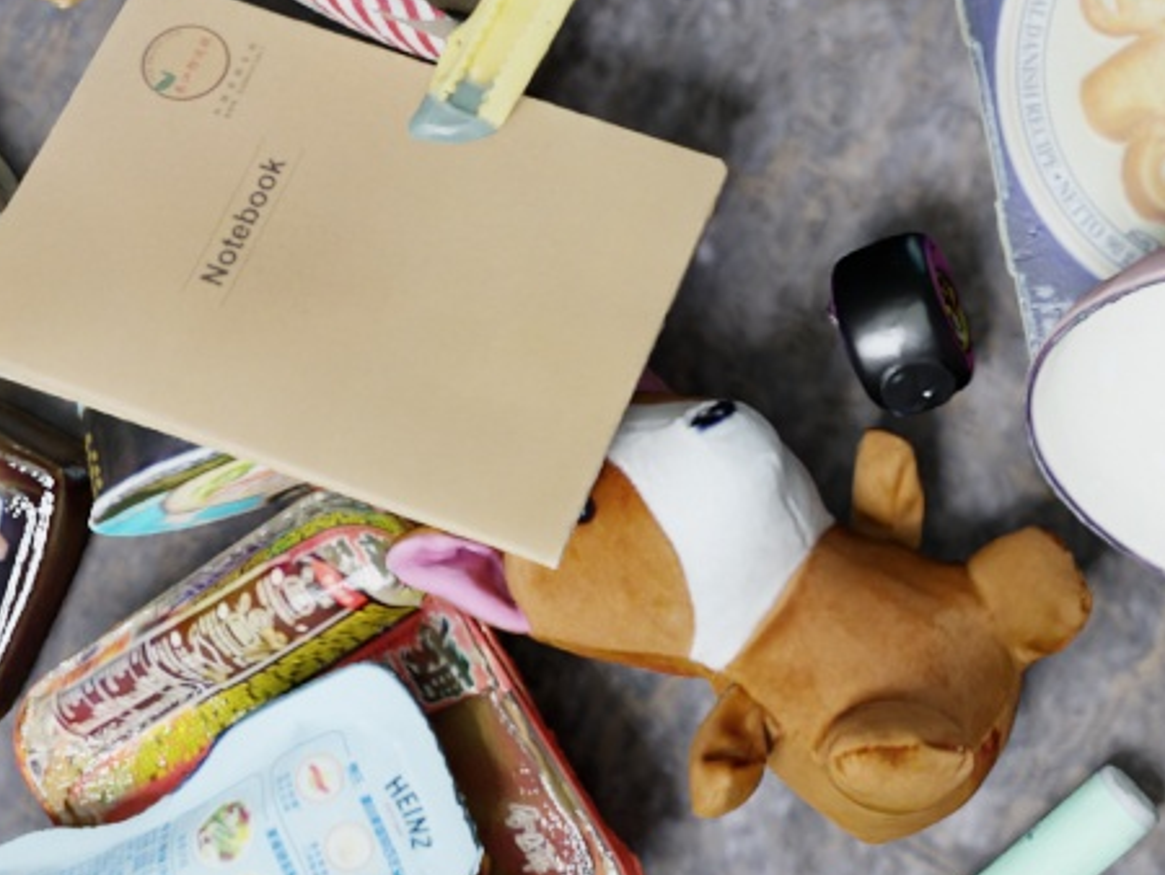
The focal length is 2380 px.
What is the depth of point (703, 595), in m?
0.696
